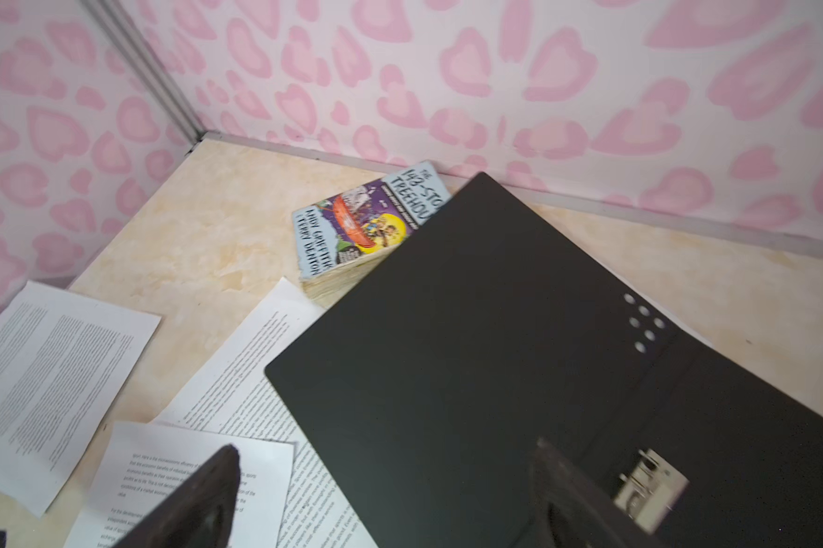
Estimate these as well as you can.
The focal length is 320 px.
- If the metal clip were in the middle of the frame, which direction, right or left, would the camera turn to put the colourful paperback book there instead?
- left
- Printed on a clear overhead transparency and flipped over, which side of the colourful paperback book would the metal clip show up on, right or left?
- left
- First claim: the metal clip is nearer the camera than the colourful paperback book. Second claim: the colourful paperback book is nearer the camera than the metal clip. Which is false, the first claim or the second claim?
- the second claim
